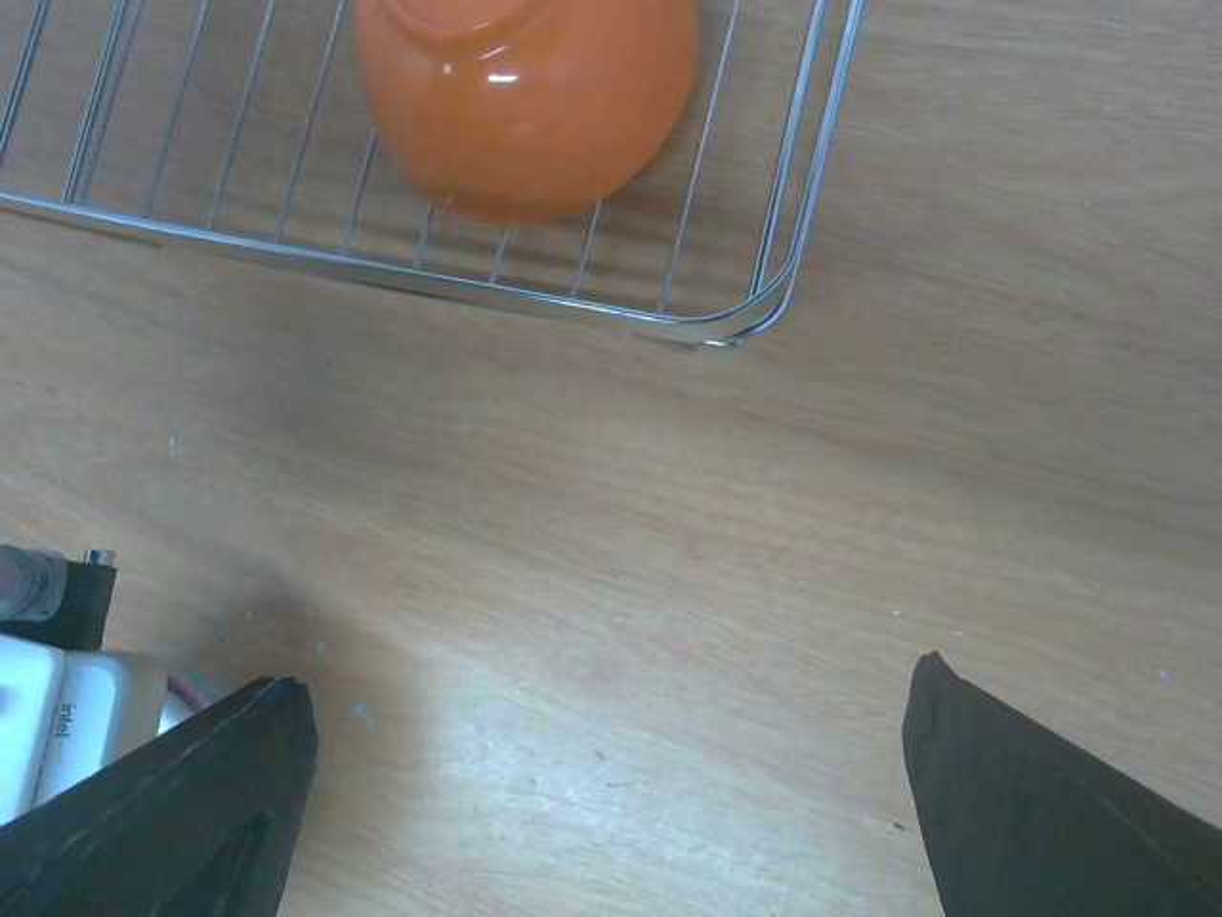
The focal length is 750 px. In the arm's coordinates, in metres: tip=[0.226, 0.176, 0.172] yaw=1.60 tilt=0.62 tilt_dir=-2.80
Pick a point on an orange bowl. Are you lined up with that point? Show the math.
Orange bowl: pixel (520, 109)
Where the gripper would land if it went straight down: (718, 617)
Error right in the image ≈ -0.049 m
Error up in the image ≈ 0.148 m
Image right, in the arm's axes = (cos(yaw), sin(yaw)) = (cos(1.60), sin(1.60)) = (-0.029, 1.000)
Image up, in the arm's axes = (-sin(yaw), cos(yaw)) = (-1.000, -0.029)
Move = error right * image right + error up * image up = -0.049 * (-0.029, 1.000) + 0.148 * (-1.000, -0.029) = (-0.147, -0.053) m
New position = tip + move = (0.226, 0.176) + (-0.147, -0.053) = (0.079, 0.123) m
Distance to move = sqrt((-0.147)^2 + (-0.053)^2) = 0.156 m
Lined up (within 0.02 m)? 0.156 >= 0.02, so no
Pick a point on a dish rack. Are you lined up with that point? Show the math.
Dish rack: pixel (205, 125)
Where the gripper would land if it went straight down: (718, 617)
Error right in the image ≈ -0.216 m
Error up in the image ≈ 0.204 m
Image right, in the arm's axes = (cos(yaw), sin(yaw)) = (cos(1.60), sin(1.60)) = (-0.029, 1.000)
Image up, in the arm's axes = (-sin(yaw), cos(yaw)) = (-1.000, -0.029)
Move = error right * image right + error up * image up = -0.216 * (-0.029, 1.000) + 0.204 * (-1.000, -0.029) = (-0.198, -0.222) m
New position = tip + move = (0.226, 0.176) + (-0.198, -0.222) = (0.028, -0.046) m
Distance to move = sqrt((-0.198)^2 + (-0.222)^2) = 0.297 m
Lined up (within 0.02 m)? 0.297 >= 0.02, so no
